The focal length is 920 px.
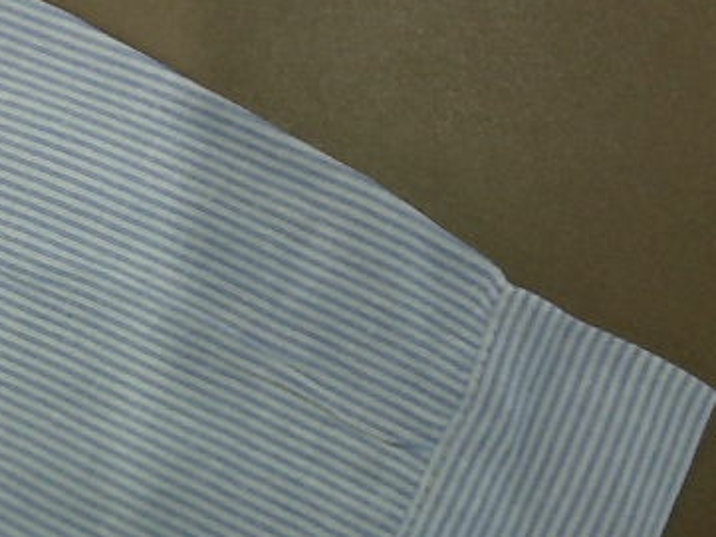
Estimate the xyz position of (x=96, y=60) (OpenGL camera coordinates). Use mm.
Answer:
(-54, 43, -189)

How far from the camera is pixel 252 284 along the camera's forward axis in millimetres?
181

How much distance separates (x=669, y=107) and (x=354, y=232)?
6.5 centimetres

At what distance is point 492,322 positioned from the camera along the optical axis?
7.03 inches

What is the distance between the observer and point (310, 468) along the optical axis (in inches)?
6.82

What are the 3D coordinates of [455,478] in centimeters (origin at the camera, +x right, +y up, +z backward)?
(1.8, -4.0, -17.3)

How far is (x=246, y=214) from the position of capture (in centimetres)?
18.3

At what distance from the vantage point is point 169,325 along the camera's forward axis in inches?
7.03

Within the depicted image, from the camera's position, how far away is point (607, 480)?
0.172 meters

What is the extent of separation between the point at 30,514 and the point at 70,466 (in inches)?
0.47

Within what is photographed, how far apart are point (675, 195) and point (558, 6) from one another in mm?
44

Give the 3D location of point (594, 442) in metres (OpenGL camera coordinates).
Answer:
(0.044, -0.033, -0.174)

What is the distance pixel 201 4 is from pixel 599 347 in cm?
10.5

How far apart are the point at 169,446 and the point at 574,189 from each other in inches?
3.66

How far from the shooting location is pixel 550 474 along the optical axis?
0.175 m

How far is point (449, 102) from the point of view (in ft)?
0.617

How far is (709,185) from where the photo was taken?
18.5 cm

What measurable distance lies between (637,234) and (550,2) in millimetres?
49
